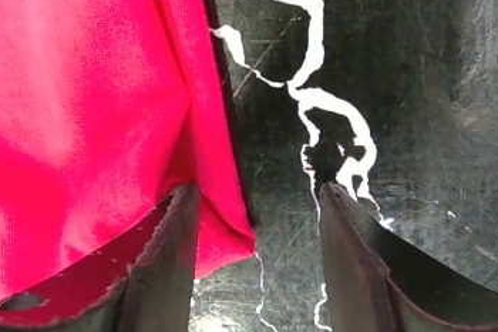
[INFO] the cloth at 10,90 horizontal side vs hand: Left
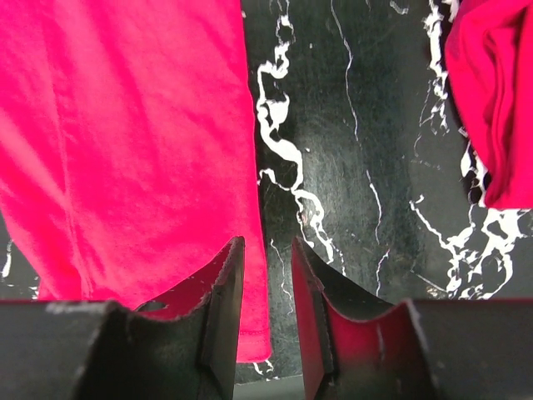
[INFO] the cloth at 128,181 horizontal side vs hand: Left
